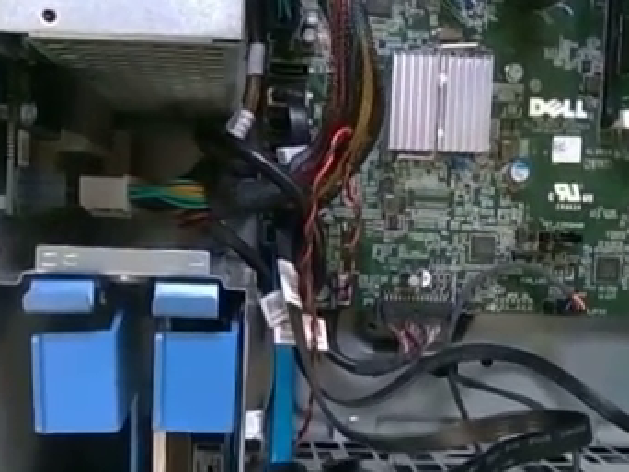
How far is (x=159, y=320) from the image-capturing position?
0.615 ft

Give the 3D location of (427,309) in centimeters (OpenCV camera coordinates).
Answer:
(5.0, 3.3, 32.9)

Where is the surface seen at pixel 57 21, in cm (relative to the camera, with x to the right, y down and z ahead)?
(-6.0, -5.0, 16.8)

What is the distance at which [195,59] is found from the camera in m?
0.193

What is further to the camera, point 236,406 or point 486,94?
point 486,94

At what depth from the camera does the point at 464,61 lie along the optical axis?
0.320 m

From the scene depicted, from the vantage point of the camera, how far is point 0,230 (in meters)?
0.185

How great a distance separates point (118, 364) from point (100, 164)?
0.104m

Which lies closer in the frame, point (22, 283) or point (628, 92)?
point (22, 283)

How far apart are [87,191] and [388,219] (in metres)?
0.145

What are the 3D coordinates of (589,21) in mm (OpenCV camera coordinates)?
(120, -94, 335)

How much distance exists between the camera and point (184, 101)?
0.873 feet

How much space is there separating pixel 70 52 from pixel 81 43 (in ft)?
0.046

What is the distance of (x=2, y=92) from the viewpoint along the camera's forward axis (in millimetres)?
189

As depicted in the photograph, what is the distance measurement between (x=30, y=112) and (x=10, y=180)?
0.068 ft

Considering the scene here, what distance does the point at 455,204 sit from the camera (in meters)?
0.331

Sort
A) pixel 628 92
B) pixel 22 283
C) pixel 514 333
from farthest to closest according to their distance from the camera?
pixel 514 333 → pixel 628 92 → pixel 22 283

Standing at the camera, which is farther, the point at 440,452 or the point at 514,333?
the point at 514,333

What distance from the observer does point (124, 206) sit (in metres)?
0.234

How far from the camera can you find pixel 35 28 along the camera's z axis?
167mm

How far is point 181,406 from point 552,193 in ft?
0.713

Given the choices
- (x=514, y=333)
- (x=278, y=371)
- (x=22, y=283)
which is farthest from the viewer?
(x=514, y=333)

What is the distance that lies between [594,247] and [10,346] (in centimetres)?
25.7
